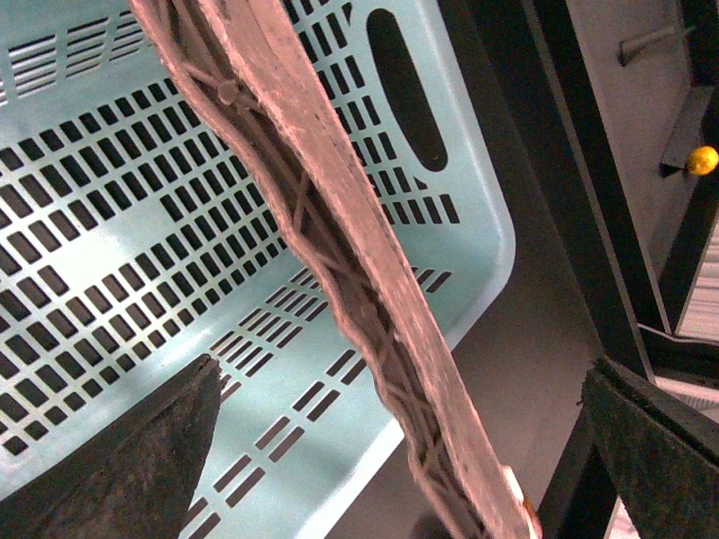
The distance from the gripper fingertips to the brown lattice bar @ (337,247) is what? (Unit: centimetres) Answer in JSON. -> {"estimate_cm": 3.5}
